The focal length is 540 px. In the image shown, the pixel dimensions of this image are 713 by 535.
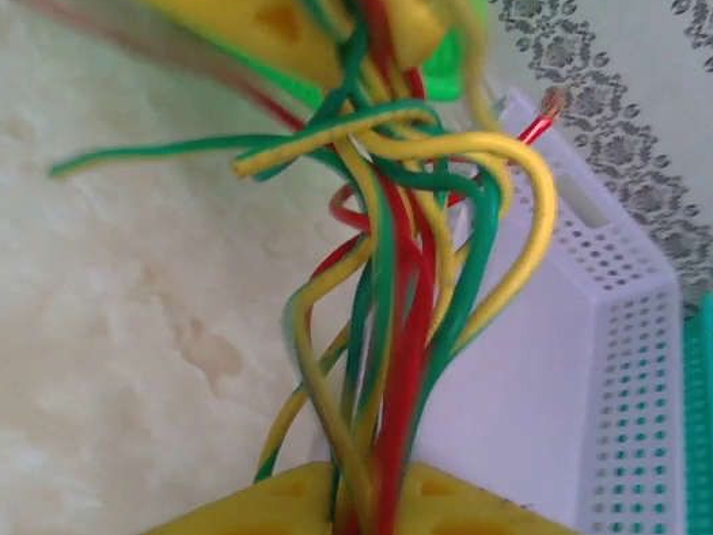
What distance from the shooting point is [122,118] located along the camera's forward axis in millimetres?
306

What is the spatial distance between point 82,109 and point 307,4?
277mm

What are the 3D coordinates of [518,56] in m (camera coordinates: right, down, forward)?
(0.174, -0.227, 0.580)

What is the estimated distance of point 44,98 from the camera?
0.927ft

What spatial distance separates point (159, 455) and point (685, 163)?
541 mm

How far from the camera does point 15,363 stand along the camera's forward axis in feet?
0.757

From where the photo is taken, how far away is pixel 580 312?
1.732 ft

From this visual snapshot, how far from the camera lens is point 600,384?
48.2 cm

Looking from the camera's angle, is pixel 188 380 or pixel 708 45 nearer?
pixel 188 380

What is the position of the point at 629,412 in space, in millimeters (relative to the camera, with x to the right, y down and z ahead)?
(230, 122, 442)

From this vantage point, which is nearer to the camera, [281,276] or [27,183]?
[27,183]

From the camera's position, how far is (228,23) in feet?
0.205

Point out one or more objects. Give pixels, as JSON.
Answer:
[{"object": "strands", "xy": [391, 326]}]

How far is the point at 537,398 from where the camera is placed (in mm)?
438

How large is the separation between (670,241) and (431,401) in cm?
37.0

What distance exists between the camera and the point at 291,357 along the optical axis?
0.314 m

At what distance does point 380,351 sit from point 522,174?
433 mm

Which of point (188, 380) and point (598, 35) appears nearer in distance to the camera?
point (188, 380)
